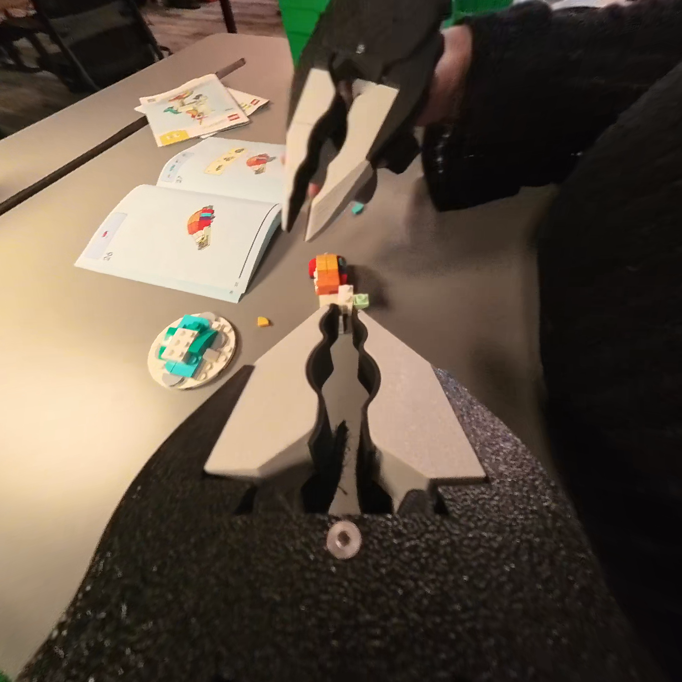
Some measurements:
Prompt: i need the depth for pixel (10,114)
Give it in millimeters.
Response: Approx. 2260 mm

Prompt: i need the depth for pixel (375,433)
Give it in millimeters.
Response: Approx. 73 mm

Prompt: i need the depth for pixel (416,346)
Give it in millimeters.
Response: Approx. 212 mm

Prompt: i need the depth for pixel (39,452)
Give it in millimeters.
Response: Approx. 184 mm

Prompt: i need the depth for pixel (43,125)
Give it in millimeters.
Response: Approx. 429 mm

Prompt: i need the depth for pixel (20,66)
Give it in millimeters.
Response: Approx. 2718 mm

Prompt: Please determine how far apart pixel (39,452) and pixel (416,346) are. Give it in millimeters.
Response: Approx. 260 mm

